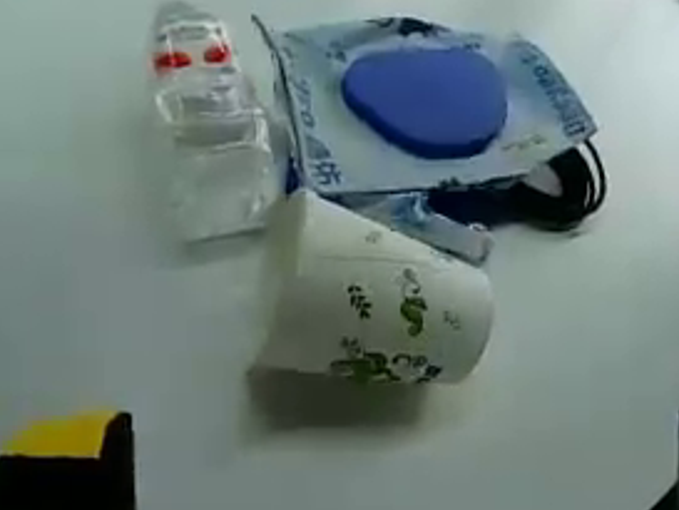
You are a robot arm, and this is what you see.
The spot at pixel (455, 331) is 3.8 centimetres above the work surface.
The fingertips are 8.2 centimetres off the work surface.
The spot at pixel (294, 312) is 4.1 centimetres above the work surface.
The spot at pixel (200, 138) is 3.9 centimetres above the work surface.
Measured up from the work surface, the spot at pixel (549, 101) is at 4.9 centimetres.
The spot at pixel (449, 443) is 0.0 centimetres above the work surface.
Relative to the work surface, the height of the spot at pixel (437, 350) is 3.2 centimetres.
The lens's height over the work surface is 19.8 centimetres.
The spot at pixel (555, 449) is 0.0 centimetres above the work surface.
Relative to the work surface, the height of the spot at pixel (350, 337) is 3.5 centimetres.
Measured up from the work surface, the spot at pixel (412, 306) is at 4.6 centimetres.
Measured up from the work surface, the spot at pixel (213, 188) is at 2.1 centimetres.
